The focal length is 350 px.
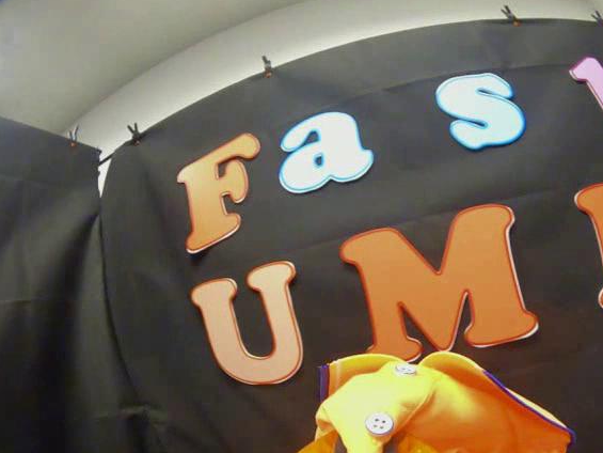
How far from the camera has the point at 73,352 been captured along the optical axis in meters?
0.80

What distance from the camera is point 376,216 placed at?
74.2cm

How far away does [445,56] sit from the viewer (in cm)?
80.4

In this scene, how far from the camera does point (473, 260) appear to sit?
62.5 centimetres

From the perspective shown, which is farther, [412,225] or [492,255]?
[412,225]

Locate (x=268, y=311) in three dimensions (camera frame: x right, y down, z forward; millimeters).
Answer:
(-82, 225, 800)

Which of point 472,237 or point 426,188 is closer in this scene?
point 472,237

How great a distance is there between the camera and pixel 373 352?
2.218ft

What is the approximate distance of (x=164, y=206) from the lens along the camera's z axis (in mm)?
1081

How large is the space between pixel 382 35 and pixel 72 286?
4.188 feet

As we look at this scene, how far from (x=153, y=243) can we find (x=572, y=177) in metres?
1.14

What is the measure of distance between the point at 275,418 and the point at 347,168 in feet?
2.42

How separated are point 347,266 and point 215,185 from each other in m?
0.49

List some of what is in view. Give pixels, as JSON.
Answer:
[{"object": "shirt", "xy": [437, 414]}]

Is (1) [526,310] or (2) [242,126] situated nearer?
(1) [526,310]

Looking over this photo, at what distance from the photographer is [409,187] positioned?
0.73 meters

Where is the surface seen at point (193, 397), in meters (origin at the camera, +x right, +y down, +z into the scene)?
(-0.348, 0.559, 0.894)

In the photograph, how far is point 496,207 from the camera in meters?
0.63
